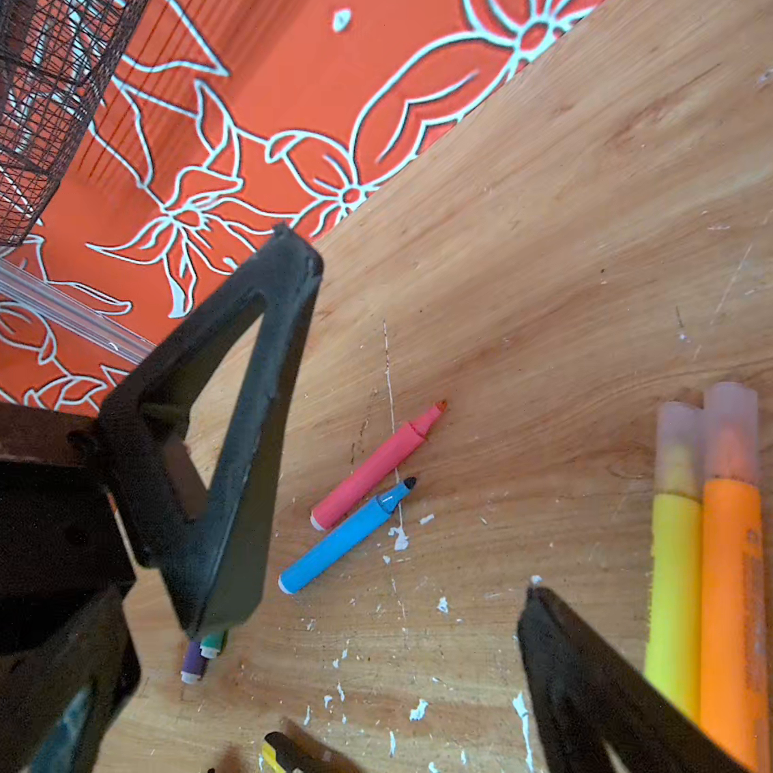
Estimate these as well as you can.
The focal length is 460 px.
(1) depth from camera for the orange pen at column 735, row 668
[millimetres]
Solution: ~139 mm
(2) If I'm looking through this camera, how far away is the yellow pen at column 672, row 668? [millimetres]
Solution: ~149 mm
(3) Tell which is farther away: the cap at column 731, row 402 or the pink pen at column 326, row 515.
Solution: the pink pen
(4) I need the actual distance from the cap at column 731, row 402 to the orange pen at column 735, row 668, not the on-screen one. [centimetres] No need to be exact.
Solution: ~8 cm
